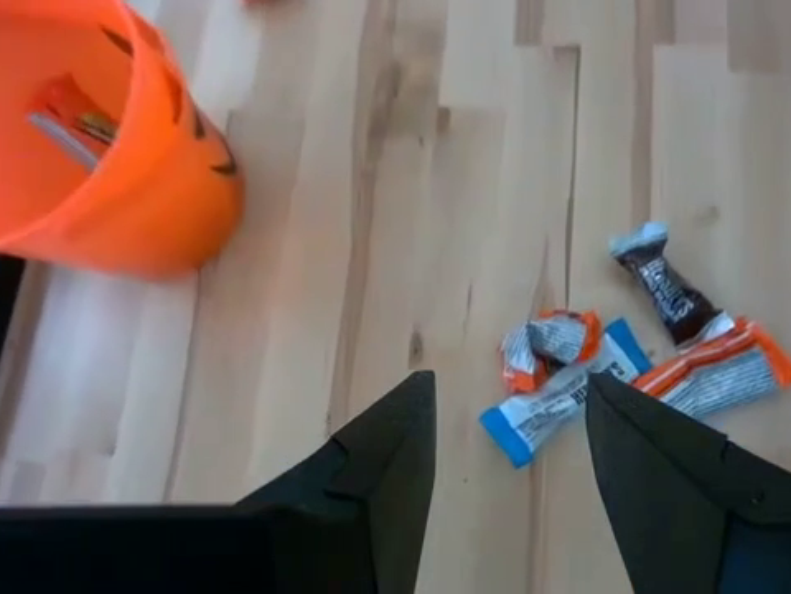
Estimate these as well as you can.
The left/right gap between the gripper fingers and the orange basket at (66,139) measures 24 centimeters to the left.
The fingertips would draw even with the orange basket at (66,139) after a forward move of 22 centimeters.
